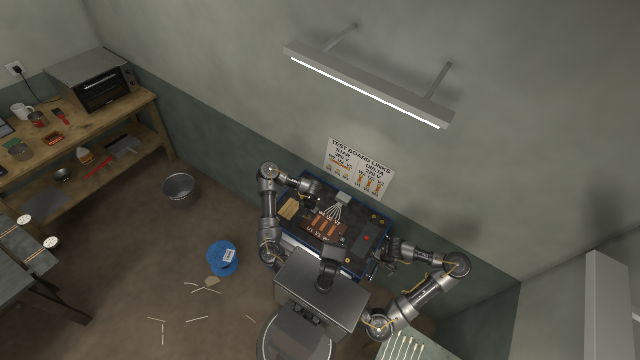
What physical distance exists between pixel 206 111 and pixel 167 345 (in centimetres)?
174.6

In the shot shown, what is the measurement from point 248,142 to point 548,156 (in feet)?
5.87

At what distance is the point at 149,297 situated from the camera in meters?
2.31

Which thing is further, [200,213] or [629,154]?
[200,213]

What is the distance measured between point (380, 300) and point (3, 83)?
3.22 meters

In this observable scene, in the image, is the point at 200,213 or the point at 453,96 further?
the point at 200,213

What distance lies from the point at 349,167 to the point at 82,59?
218.5 cm

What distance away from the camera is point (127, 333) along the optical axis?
7.055ft

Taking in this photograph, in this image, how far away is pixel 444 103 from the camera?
1.20 m

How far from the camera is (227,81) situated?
1869 millimetres

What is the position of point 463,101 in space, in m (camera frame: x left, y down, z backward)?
(-0.565, -0.309, -1.157)

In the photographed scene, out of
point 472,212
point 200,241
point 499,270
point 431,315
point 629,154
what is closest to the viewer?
point 629,154

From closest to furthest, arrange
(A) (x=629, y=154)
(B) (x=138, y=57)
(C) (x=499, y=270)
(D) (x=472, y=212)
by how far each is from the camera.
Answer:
(A) (x=629, y=154) → (D) (x=472, y=212) → (C) (x=499, y=270) → (B) (x=138, y=57)

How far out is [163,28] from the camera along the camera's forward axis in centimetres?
186.5

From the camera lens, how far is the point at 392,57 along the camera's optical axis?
1.19m

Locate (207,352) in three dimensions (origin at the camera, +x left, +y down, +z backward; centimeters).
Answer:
(82.0, 125.7, -214.1)

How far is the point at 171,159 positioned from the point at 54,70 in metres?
1.17

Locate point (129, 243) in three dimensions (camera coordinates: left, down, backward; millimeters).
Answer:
(1649, 550, -2543)

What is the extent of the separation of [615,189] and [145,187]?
333.3 centimetres

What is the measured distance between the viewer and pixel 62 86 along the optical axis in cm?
209.7

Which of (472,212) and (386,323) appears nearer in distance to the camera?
(386,323)

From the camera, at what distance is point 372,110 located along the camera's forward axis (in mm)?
1417

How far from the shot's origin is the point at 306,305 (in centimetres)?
110.5
